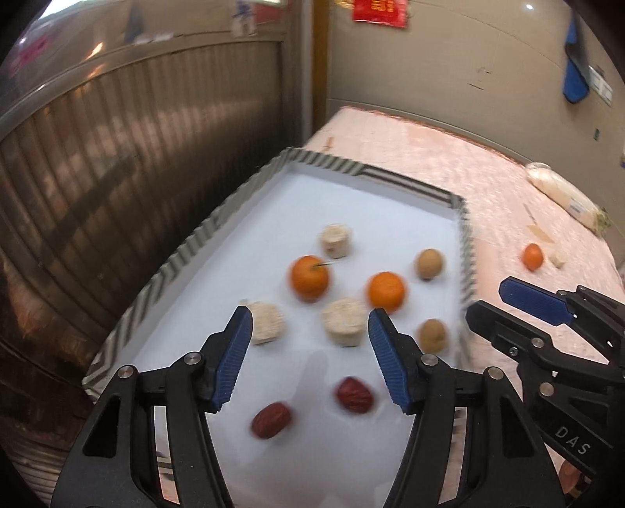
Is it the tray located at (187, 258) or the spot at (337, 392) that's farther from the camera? It's the tray located at (187, 258).
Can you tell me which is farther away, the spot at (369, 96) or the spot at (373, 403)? The more distant is the spot at (369, 96).
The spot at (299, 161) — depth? The depth is 29 centimeters.
